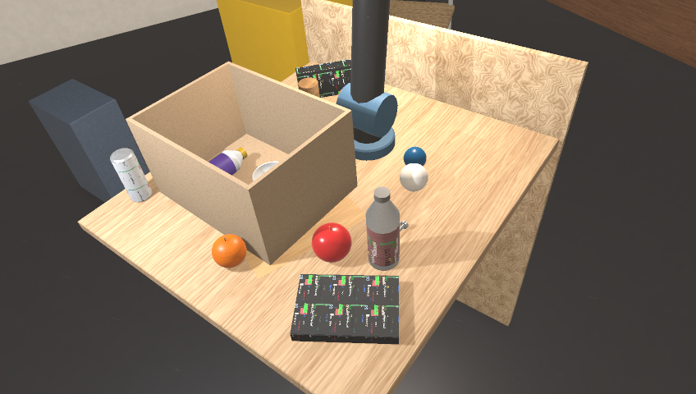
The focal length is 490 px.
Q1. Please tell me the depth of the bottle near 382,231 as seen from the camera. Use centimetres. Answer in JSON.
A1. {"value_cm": 91.5}

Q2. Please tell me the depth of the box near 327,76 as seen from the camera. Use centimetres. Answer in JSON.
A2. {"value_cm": 144.0}

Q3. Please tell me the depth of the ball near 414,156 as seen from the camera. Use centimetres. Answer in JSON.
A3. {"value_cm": 117.7}

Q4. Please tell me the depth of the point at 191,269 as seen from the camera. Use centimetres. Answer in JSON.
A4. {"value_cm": 103.6}

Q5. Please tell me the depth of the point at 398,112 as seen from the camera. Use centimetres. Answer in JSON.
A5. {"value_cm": 139.9}

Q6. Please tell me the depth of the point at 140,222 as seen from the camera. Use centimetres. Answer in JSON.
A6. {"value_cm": 115.1}

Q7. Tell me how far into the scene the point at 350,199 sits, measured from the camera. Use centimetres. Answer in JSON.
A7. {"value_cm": 115.7}

